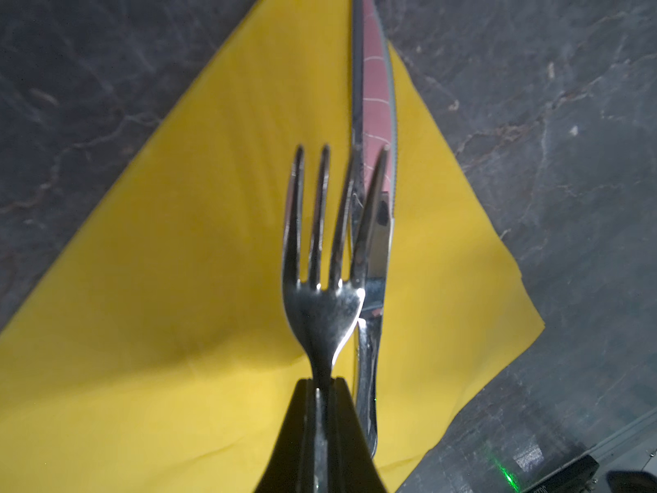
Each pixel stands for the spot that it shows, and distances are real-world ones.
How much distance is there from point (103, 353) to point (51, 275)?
0.026 meters

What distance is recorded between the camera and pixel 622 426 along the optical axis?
12.94 inches

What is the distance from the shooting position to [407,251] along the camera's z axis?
105 millimetres

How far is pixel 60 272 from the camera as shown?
0.067 meters

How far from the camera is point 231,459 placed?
11.7cm

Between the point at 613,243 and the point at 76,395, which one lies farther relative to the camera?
the point at 613,243

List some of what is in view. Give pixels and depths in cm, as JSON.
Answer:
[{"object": "knife", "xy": [377, 107], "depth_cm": 7.6}, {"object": "paper napkin", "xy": [176, 277], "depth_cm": 7.8}]

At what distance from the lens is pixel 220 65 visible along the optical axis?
6.2 centimetres

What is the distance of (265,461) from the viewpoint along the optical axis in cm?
12.6

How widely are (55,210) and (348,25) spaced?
0.083m

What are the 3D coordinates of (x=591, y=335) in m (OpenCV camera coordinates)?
(0.184, 0.058, 0.201)

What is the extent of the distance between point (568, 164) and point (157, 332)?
169 mm

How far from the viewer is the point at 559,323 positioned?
0.578 ft

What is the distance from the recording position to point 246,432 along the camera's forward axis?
0.114 meters

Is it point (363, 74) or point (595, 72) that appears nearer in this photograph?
point (363, 74)

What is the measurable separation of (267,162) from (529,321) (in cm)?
16.6

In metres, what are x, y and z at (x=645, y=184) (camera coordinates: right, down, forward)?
(0.166, -0.031, 0.148)

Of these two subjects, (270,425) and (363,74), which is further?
(270,425)
